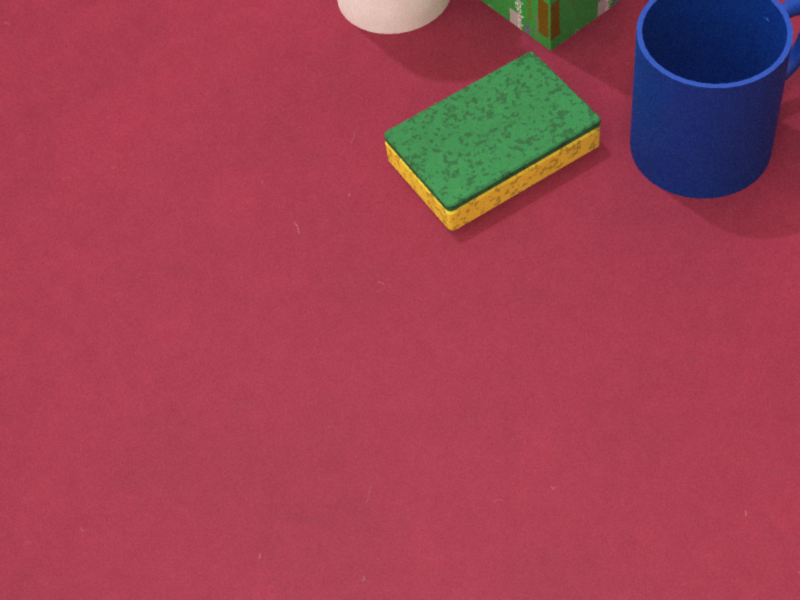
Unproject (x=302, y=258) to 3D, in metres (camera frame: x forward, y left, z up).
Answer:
(0.807, 0.056, 0.024)

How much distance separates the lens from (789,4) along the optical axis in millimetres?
770

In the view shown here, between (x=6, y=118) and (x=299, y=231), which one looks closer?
(x=299, y=231)

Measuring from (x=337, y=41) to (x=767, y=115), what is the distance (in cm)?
28.6

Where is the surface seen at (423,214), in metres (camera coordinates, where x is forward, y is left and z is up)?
(0.816, -0.014, 0.050)

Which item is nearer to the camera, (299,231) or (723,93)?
(723,93)

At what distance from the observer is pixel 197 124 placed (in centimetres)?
87.3

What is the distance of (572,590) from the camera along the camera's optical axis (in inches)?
26.71

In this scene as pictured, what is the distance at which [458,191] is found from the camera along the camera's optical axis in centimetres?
79.1

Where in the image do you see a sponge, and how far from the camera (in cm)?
(492, 140), 81.0 cm

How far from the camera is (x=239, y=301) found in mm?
794

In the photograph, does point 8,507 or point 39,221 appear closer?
point 8,507

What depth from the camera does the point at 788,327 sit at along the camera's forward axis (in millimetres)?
749

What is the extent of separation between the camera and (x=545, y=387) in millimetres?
743

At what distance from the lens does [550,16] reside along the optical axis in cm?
85.3

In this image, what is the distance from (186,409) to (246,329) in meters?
0.058

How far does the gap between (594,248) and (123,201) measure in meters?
0.283

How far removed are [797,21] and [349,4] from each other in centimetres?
28.1
